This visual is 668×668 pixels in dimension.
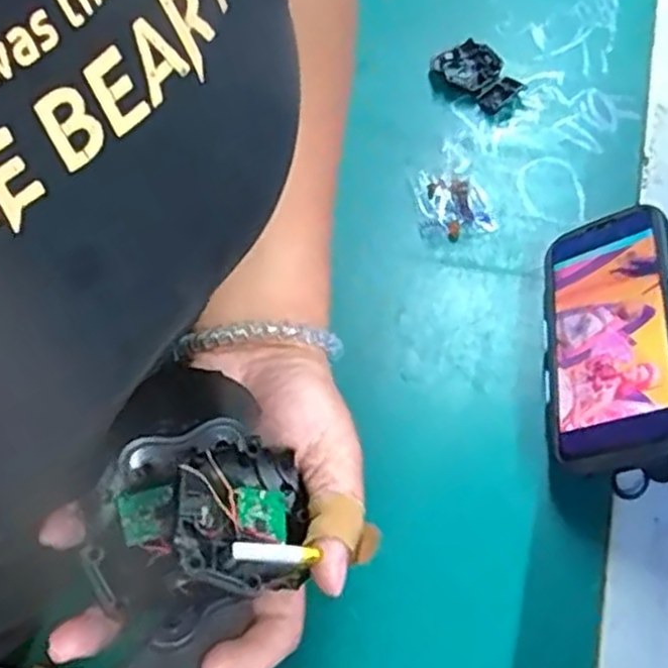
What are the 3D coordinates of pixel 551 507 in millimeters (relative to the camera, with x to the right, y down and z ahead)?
(128, 100, 448)

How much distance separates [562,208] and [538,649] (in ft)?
1.032

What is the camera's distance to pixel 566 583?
16.88 inches

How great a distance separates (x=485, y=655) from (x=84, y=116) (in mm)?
357

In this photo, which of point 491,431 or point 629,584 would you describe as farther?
point 491,431

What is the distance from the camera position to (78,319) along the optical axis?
0.206 metres

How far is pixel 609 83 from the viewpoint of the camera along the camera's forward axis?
2.077 feet

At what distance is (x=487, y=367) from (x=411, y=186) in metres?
0.175

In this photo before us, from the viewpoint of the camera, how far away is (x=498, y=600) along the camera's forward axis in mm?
431

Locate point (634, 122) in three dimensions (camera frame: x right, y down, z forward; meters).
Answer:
(0.247, -0.173, 0.612)

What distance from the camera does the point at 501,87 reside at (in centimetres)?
64.0

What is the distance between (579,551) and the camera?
0.435 m

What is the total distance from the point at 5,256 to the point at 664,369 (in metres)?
0.354

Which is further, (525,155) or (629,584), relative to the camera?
(525,155)

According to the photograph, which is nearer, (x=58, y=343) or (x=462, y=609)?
(x=58, y=343)

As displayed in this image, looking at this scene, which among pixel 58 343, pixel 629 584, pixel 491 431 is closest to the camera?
pixel 58 343

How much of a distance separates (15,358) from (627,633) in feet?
1.175

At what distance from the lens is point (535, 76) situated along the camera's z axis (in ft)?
2.138

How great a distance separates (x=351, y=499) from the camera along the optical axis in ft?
0.916

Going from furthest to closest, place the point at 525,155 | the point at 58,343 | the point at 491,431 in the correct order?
the point at 525,155 → the point at 491,431 → the point at 58,343

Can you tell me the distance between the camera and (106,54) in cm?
17.5

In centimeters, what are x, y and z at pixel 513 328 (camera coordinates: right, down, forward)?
(12.2, -0.4, 51.6)

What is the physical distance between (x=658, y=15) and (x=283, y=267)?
551 mm
